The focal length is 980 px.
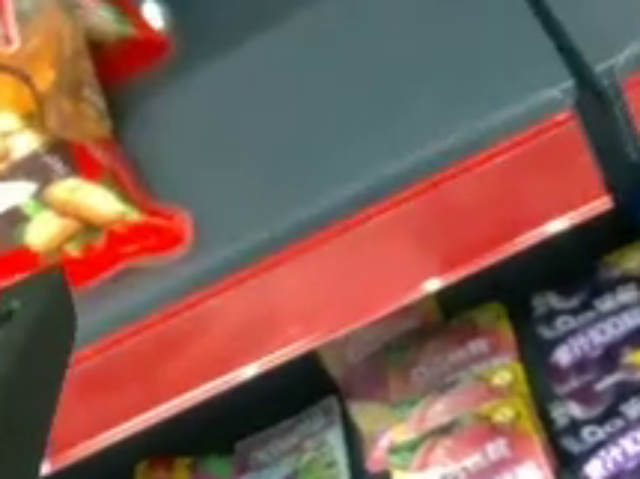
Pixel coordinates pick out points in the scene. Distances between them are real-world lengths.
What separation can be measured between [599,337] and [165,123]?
417mm

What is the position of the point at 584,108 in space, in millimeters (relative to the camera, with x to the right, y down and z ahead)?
(96, -46, 357)

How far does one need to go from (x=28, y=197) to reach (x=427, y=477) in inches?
16.41

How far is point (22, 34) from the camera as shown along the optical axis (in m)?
0.423

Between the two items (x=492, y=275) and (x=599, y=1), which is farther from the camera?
(x=492, y=275)

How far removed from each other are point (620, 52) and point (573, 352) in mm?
436

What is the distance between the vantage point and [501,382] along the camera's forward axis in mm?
745

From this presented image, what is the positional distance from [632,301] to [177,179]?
17.42 inches

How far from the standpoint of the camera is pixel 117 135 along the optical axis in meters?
0.480

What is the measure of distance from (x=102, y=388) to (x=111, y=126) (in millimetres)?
126

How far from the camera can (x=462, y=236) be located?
1.195ft

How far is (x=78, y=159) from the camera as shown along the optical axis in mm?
402

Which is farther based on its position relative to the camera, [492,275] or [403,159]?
[492,275]

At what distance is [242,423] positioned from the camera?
87.5 cm

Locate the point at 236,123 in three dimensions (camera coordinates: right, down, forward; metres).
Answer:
(-0.036, -0.049, 0.439)

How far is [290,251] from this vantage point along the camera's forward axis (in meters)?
0.369

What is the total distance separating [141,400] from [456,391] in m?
0.414

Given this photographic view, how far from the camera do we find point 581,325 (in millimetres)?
758

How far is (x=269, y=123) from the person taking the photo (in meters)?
0.427

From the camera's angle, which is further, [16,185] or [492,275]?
[492,275]

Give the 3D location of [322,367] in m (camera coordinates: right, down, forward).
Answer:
(0.003, 0.114, 0.854)
